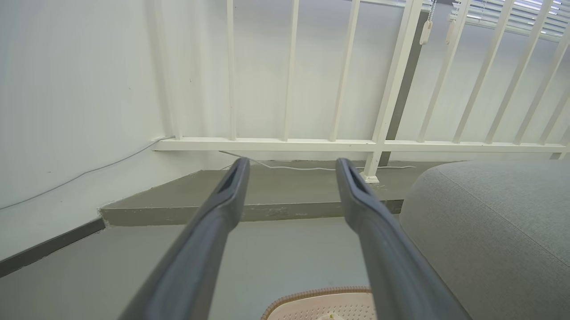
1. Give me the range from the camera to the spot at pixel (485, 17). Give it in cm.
Approximately 72.2 centimeters.
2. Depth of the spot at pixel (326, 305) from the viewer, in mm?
Approximately 432 millimeters.
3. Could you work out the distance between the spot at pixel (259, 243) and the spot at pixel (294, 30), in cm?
Approximately 65.3 centimeters.
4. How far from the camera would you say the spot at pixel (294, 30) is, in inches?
Approximately 25.1 inches.
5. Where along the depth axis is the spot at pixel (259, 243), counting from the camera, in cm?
Approximately 67.0 centimeters.
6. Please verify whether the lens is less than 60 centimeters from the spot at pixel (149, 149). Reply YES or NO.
NO.
